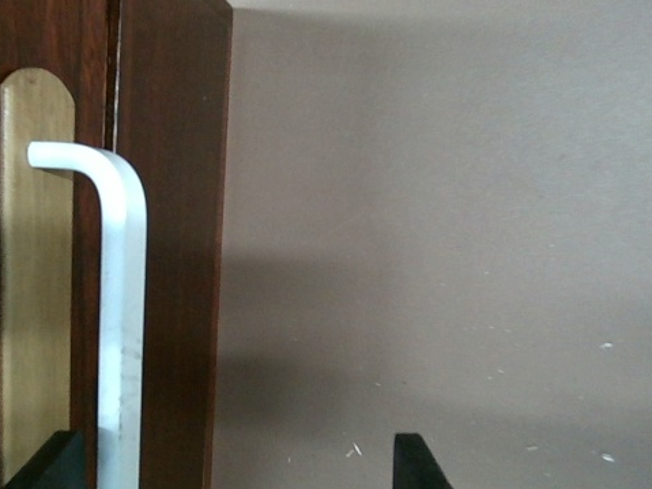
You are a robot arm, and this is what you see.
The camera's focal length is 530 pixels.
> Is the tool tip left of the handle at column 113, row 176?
no
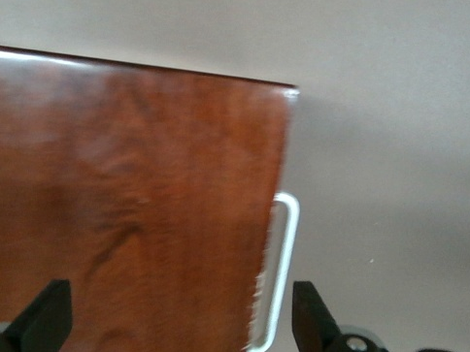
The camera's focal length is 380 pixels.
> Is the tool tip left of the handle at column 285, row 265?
yes
